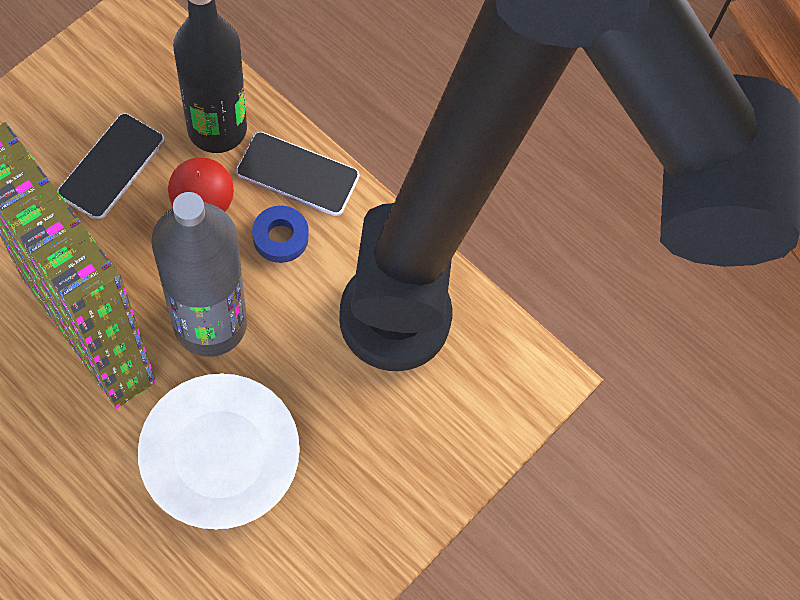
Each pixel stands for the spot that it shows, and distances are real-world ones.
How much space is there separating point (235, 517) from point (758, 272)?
1519 mm

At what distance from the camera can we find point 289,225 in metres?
1.59

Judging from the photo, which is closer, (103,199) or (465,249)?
(103,199)

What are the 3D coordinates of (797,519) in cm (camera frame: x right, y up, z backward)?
(74.7, -41.3, -242.4)

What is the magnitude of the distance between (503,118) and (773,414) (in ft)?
5.40

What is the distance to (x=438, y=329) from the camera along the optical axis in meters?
1.52

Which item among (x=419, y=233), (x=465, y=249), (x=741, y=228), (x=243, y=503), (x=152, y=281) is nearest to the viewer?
(x=741, y=228)

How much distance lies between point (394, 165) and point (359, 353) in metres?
1.18

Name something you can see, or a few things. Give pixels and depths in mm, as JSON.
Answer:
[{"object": "plate", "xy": [218, 451], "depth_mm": 1477}, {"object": "box", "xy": [70, 275], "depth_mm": 1212}]

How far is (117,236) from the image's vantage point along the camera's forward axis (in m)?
1.57

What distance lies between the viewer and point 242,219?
1595mm

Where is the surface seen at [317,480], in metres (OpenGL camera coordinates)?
(-0.094, -0.207, -1.477)

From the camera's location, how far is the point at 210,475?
4.810ft

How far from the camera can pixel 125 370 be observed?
1415 mm

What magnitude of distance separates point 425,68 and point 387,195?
1.18 m

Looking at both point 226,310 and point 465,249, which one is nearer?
point 226,310

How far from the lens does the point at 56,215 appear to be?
1.23 m

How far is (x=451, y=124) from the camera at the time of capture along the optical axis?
107.4 cm
